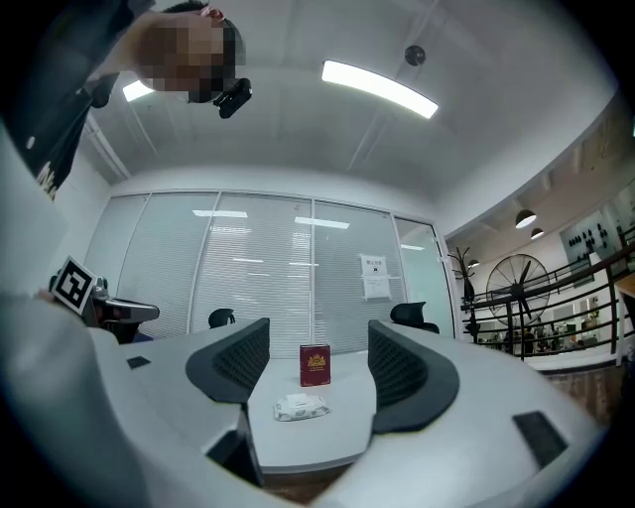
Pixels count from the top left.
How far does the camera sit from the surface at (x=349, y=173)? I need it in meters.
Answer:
2.02
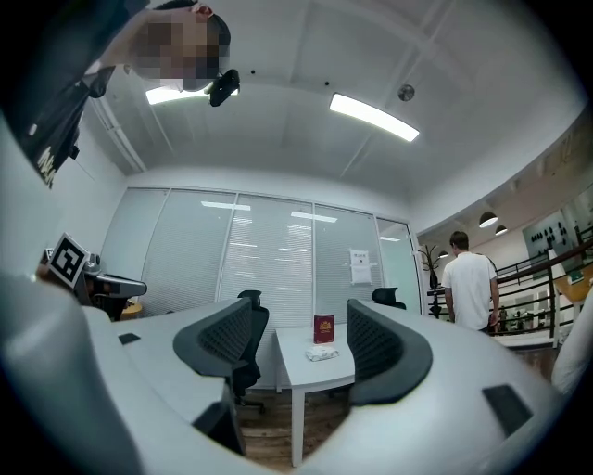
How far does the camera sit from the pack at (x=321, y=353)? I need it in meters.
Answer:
0.66
